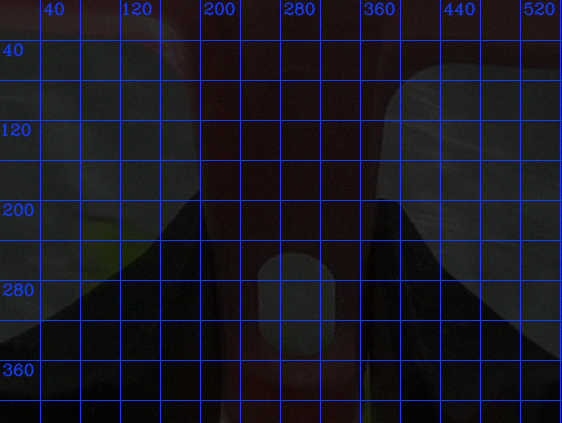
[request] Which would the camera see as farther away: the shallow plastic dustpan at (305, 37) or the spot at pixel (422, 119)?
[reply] spot at pixel (422, 119)
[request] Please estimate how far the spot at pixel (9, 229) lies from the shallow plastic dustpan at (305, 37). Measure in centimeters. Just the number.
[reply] 23.5
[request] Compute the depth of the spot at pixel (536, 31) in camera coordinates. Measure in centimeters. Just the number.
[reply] 9.5
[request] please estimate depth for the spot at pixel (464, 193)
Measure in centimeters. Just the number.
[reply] 24.6
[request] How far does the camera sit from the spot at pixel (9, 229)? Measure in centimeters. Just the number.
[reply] 31.5
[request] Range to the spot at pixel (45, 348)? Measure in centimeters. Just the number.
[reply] 8.3
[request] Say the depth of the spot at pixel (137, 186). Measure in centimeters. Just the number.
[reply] 28.6
